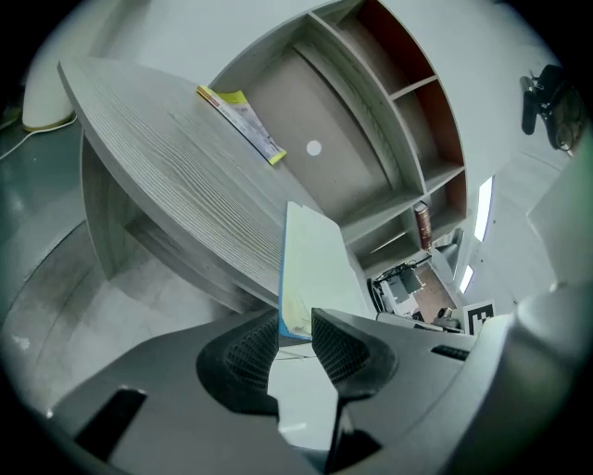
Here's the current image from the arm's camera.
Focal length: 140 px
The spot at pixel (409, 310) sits 175 centimetres from the camera.
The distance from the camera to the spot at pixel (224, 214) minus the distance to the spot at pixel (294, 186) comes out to -26 centimetres.
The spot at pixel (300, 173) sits 48 centimetres from the camera.
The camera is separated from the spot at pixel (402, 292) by 193 centimetres.
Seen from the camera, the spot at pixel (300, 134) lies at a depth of 40 centimetres.
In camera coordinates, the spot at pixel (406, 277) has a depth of 205 centimetres.
